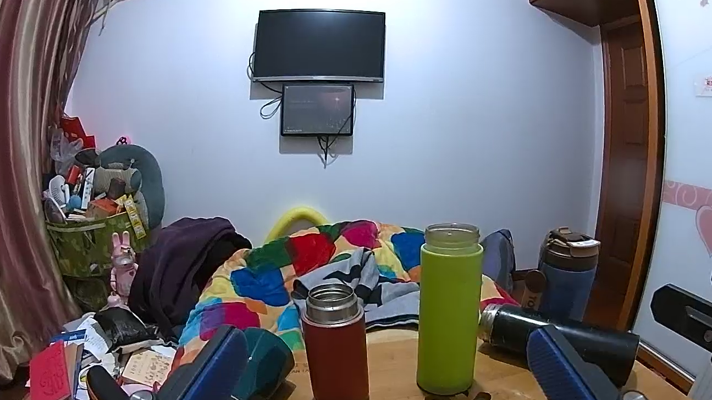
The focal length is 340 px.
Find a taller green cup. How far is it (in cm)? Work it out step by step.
Location: (450, 276)
Edges: (420, 307), (479, 310)
Span in pixels = sqrt((479 - 420)^2 + (310 - 307)^2) = 59 px
Physical span ≈ 5.9 cm
Distance from the camera = focal length * physical span / span in pixels = 340 * 5.9 / 59 = 34.0 cm
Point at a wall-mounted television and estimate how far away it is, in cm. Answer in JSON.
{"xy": [340, 46], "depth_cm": 169.7}
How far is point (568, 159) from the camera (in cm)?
224.5
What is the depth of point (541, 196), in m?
2.26
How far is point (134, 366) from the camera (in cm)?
57.2
